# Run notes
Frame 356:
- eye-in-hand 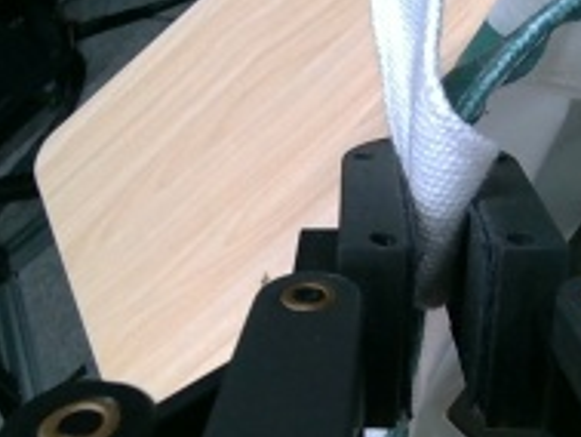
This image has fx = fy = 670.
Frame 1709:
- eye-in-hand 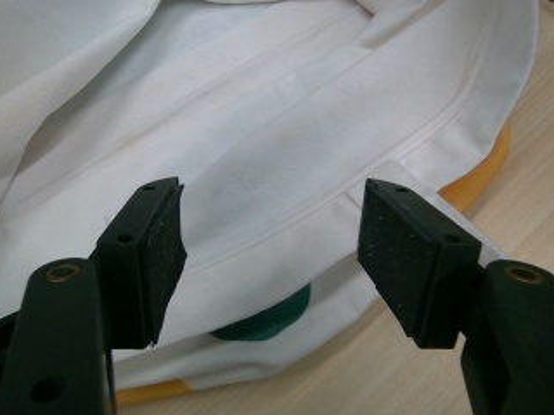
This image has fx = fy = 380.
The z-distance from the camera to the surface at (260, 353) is 13.7cm.
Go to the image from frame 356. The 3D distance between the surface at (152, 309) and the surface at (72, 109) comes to 125.7cm.
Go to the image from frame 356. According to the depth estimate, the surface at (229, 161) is 39.9cm from the camera.
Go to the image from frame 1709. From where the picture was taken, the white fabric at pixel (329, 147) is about 16.9cm away.
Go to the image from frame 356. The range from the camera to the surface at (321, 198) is 35.4cm.
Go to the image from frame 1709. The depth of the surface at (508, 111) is 14.2cm.
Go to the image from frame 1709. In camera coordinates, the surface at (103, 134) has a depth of 18.4cm.
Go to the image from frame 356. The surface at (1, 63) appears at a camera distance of 146.8cm.
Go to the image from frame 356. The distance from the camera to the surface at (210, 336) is 36.1cm.
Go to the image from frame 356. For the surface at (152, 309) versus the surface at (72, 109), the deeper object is the surface at (72, 109).
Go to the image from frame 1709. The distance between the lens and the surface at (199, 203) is 16.3cm.
